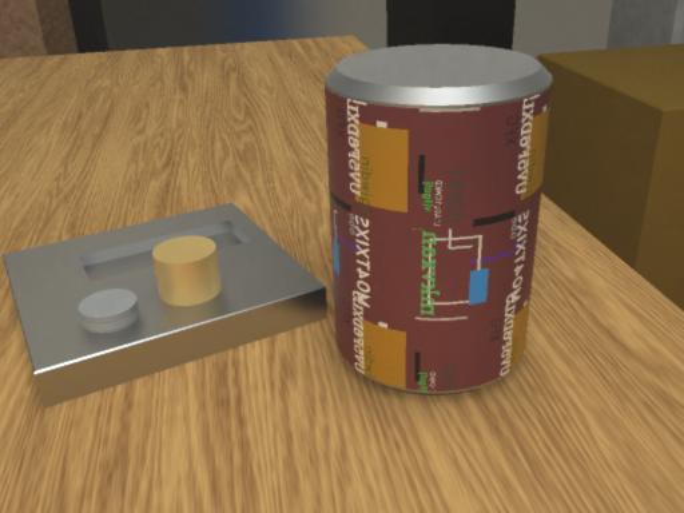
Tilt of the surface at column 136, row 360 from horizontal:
90°
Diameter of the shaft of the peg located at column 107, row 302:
0.9 in
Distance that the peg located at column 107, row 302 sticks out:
0.3 in
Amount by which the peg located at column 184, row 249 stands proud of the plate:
0.8 in
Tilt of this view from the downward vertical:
63°
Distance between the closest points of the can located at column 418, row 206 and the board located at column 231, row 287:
0.3 in
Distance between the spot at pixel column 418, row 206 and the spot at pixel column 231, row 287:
4.3 in
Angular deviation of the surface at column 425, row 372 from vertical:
0°
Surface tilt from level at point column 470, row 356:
90°
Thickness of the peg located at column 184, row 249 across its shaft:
1.0 in
